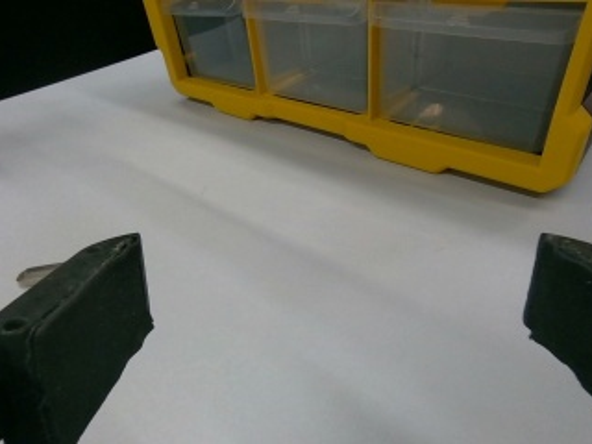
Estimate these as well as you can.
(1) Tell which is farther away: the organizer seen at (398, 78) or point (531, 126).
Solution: the organizer seen at (398, 78)
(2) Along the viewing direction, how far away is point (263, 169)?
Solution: 31 cm
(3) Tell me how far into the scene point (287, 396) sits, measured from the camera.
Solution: 16 cm
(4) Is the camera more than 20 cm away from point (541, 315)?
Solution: no
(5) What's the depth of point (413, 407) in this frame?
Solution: 15 cm
